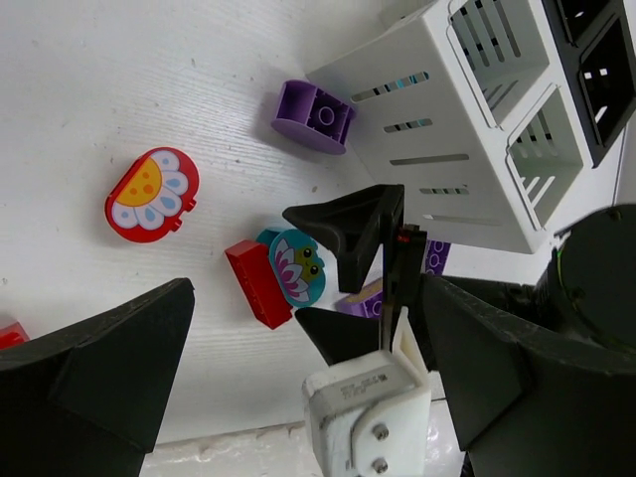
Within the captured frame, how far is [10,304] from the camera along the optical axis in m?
0.23

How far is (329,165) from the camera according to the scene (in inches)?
13.28

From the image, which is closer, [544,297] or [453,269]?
[544,297]

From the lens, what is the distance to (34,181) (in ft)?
0.75

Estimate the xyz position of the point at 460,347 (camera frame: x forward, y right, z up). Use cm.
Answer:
(11.2, 4.0, -3.0)

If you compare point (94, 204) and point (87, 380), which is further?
point (94, 204)

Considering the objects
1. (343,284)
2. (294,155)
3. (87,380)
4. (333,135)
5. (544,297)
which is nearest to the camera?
(87,380)

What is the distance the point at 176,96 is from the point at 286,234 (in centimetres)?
12.2

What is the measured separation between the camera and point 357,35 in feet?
1.11

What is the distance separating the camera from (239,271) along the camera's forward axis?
284mm

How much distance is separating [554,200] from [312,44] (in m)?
0.23

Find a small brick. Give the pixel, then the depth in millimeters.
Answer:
[315,116], 280 millimeters

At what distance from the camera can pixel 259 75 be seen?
0.971 ft

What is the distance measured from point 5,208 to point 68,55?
3.86 inches

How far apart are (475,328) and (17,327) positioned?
0.25 metres

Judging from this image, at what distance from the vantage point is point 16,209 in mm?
225

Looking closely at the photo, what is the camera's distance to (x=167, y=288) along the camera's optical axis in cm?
13.1

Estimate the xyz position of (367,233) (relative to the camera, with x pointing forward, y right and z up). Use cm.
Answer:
(19.3, 2.3, 0.5)
